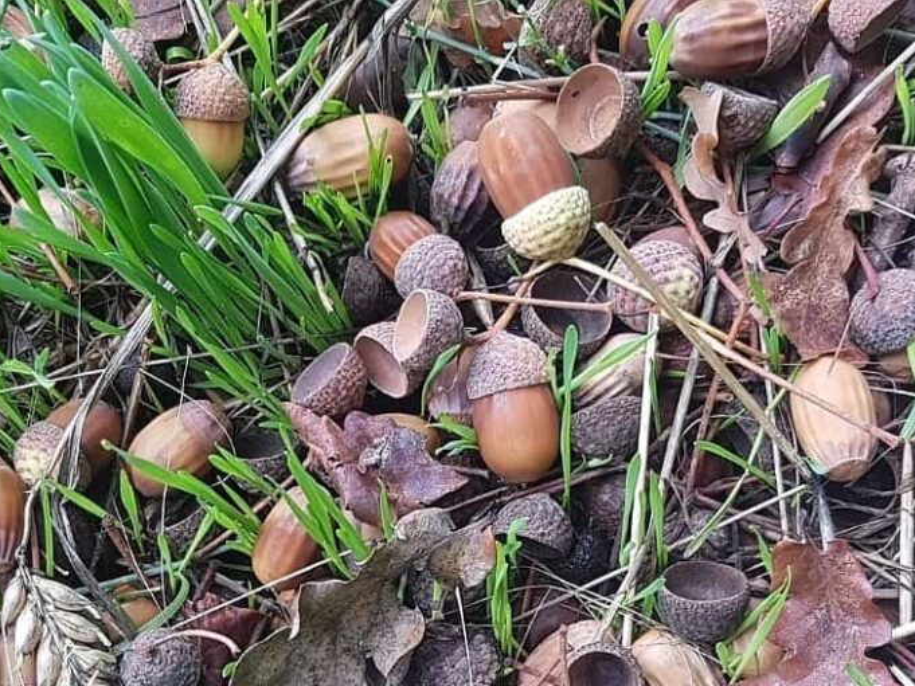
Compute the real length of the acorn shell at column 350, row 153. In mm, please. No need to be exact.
It's 27 millimetres long.

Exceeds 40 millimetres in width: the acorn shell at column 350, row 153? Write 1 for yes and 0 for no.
0

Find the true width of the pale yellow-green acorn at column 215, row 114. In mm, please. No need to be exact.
15 millimetres

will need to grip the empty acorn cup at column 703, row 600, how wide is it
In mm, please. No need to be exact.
16 millimetres

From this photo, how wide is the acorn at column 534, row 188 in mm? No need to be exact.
Best guess: 17 millimetres.

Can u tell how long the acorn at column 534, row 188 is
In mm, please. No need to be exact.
I'd guess 30 millimetres.

